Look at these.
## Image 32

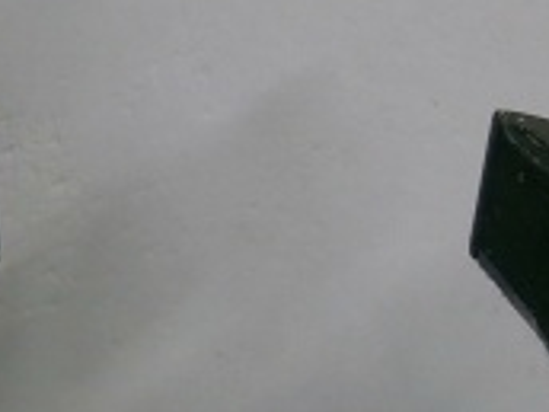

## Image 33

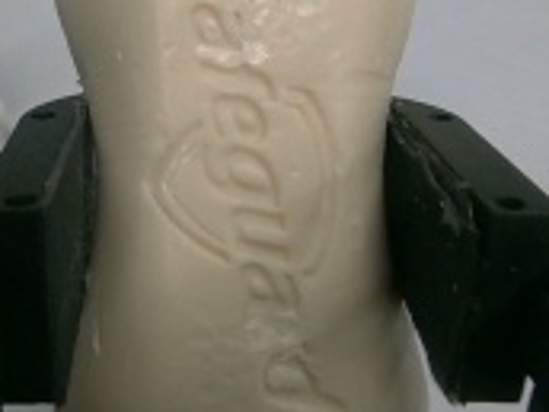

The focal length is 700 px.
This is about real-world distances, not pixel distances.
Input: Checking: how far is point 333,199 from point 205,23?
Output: 25 mm
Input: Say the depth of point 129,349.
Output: 76 mm
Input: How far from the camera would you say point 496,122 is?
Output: 228 mm
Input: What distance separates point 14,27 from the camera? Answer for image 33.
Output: 196 mm
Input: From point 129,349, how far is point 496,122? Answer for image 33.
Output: 179 mm
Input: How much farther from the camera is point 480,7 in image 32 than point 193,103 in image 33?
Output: 108 mm
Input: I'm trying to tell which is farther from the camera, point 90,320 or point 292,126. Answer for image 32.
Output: point 292,126
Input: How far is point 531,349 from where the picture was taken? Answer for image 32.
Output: 155 mm
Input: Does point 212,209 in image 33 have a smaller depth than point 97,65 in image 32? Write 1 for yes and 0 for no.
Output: 1
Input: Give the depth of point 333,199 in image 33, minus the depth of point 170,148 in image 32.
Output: -63 mm
